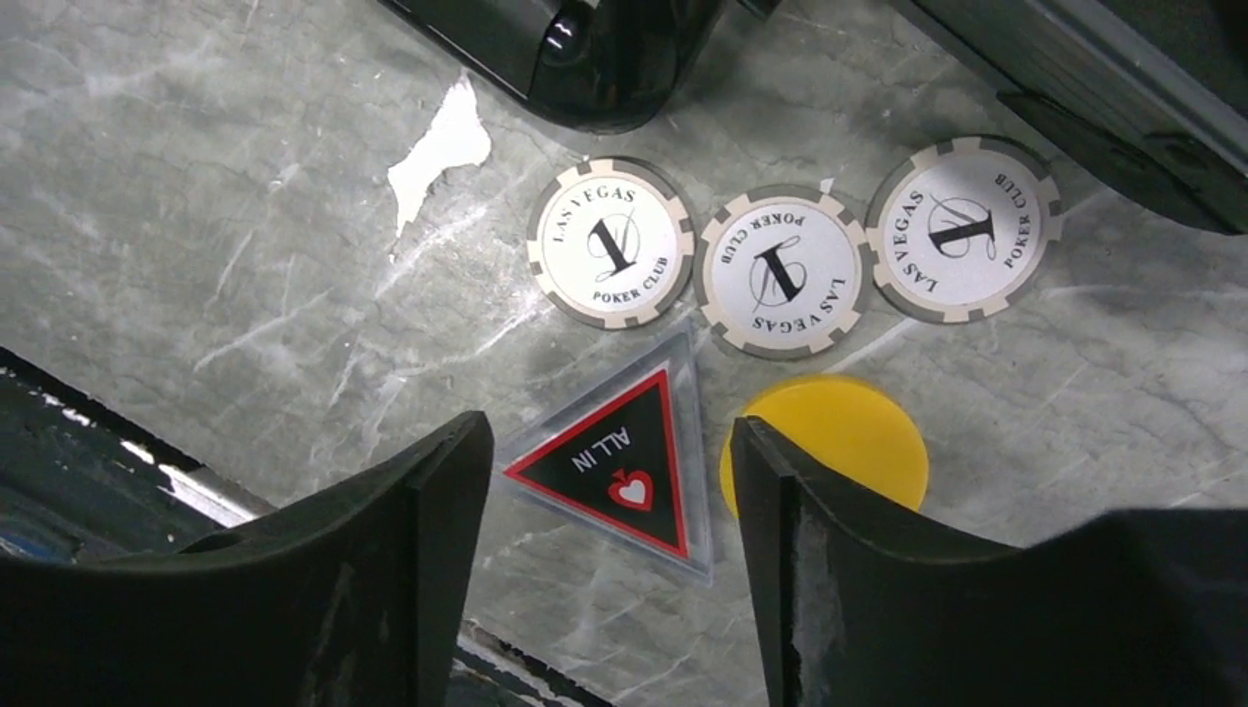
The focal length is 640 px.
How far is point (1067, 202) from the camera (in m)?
0.134
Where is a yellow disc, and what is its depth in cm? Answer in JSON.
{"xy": [842, 420], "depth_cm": 14.9}
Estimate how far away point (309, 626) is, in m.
0.069
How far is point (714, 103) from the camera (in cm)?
13.9
